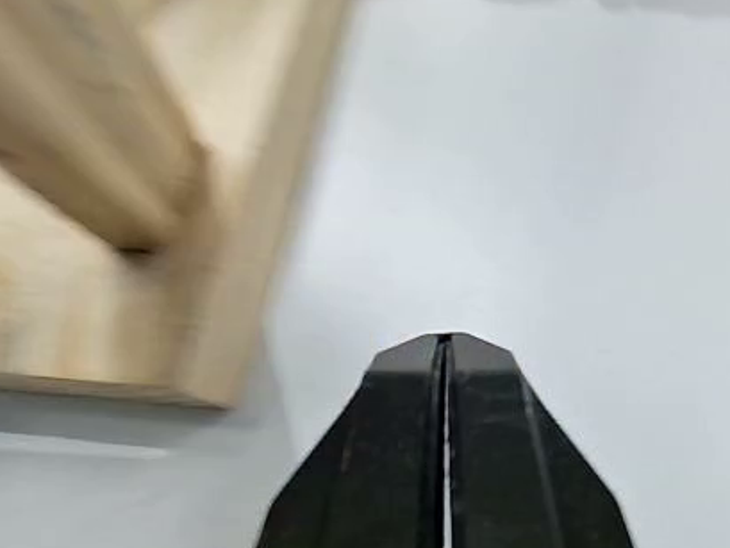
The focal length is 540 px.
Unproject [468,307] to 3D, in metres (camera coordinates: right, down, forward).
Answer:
(0.030, 0.010, 0.151)

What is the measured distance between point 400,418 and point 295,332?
0.096 m

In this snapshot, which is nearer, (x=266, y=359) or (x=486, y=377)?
(x=486, y=377)

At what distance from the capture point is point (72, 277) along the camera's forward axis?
0.153 meters

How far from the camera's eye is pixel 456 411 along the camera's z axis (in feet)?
0.221

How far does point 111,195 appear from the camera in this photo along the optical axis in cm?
13.3

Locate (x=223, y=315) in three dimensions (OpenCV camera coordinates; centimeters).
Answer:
(-3.6, 1.1, 14.7)

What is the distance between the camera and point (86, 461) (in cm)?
15.5

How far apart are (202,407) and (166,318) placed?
2.8cm

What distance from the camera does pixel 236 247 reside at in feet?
0.497

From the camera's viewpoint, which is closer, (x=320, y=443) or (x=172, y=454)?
(x=320, y=443)

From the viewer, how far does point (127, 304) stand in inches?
5.73

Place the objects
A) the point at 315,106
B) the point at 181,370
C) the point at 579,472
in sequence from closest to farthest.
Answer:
1. the point at 579,472
2. the point at 181,370
3. the point at 315,106

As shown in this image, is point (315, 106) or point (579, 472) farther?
point (315, 106)

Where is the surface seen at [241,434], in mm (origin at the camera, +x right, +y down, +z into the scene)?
(-33, 43, 149)

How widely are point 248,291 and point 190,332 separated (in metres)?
0.024

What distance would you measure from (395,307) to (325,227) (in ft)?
0.122

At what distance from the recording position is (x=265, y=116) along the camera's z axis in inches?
6.51

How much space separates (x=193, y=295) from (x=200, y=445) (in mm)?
41

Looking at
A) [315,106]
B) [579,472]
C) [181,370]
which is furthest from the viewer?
[315,106]

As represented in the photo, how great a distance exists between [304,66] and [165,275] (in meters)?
0.083

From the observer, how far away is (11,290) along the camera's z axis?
0.512 feet

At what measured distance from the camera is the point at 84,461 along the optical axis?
15.6cm
